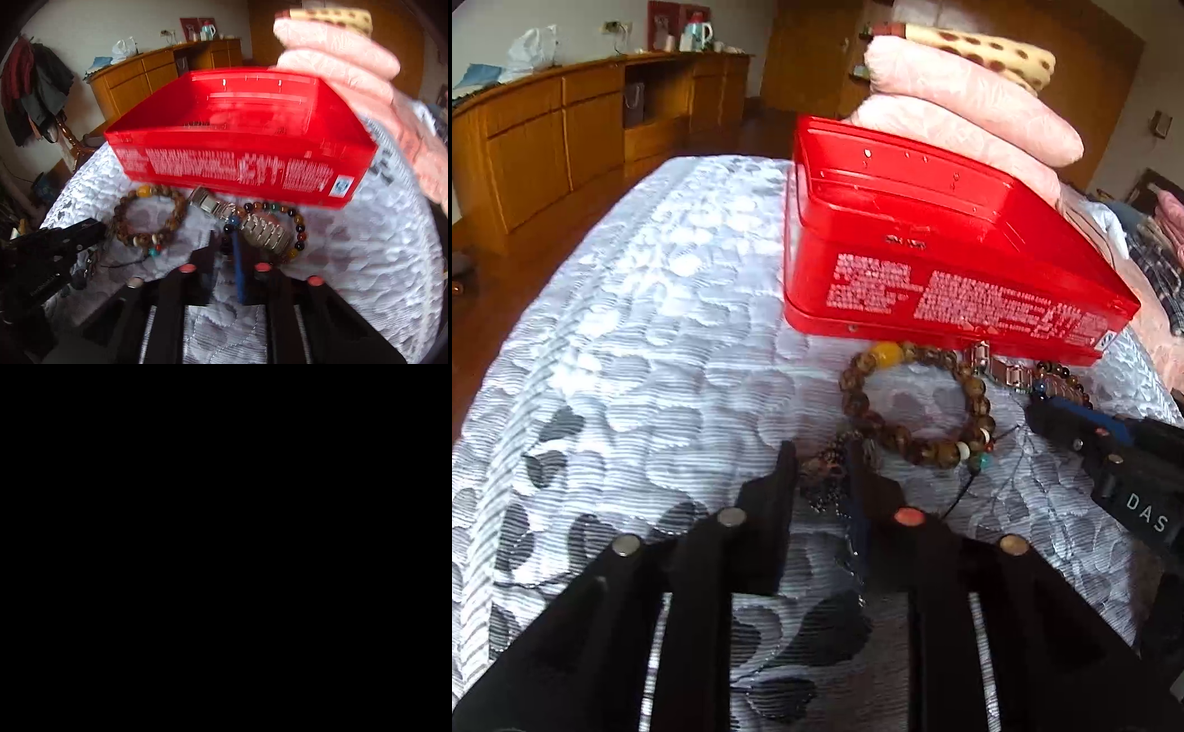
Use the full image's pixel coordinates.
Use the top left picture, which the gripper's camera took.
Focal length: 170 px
what's the real distance the blue tassel at (239, 277) to pixel (265, 184)
(in mm) No need to be exact. Answer in JSON. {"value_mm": 76}
How far into the scene is pixel (151, 81), counting from the camera, in mm? No need to be exact. Answer in JSON. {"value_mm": 1256}
At what distance from the camera does the blue tassel at (239, 277) appear, in mm? No need to be exact. Answer in JSON. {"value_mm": 75}
So how far is pixel (151, 81) from pixel (181, 170), in mm? No need to be exact. Answer in JSON. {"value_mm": 1621}
From the viewpoint of this shot, is pixel (271, 111) under 480 mm away? Answer in JSON. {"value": true}
Is it pixel (361, 213) or pixel (178, 126) that's farther from the camera? Answer in JSON. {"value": "pixel (178, 126)"}
Calculate the distance from pixel (361, 213) to pixel (178, 126). (in mm) No need to be exact. Answer in JSON. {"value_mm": 273}
